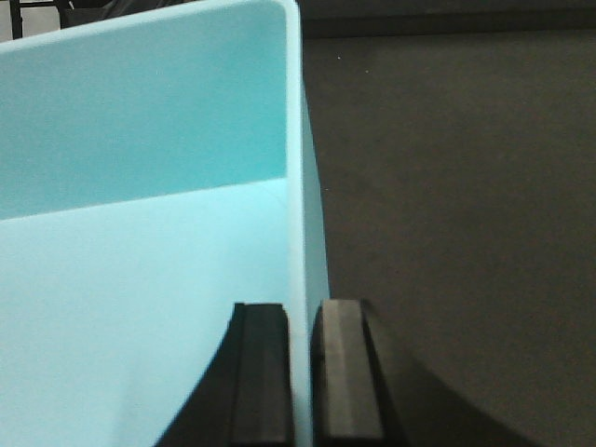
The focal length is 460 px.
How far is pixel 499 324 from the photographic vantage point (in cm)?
47.2

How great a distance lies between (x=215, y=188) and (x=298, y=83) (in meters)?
0.128

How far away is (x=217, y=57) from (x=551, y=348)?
423mm

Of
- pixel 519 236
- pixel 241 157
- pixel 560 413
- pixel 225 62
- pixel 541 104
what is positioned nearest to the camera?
pixel 225 62

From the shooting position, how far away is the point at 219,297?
24.3cm

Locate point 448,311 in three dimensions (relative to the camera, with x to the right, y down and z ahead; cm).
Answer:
(16.1, 10.9, 49.2)

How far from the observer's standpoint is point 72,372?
23.1cm

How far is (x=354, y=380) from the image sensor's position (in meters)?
0.083

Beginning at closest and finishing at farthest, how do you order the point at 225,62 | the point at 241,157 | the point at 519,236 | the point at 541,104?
the point at 225,62, the point at 241,157, the point at 519,236, the point at 541,104

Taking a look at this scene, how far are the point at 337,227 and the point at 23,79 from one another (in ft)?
1.431

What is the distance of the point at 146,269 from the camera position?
0.250m

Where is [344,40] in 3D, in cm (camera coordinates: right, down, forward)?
(9.0, -32.2, 88.2)

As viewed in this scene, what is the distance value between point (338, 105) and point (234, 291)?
597 mm

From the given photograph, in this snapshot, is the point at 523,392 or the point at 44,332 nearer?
the point at 44,332

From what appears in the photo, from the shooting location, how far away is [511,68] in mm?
805

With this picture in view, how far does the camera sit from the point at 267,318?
0.349 feet

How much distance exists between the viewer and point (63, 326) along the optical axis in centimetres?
23.8

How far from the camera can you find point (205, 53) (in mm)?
205

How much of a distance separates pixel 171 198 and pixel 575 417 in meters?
0.390

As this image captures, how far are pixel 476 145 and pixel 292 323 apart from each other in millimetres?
655

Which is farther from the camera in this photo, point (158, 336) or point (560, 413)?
point (560, 413)

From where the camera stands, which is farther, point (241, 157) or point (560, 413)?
point (560, 413)

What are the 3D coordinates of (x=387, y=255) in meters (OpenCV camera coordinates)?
(0.110, 0.057, 0.559)
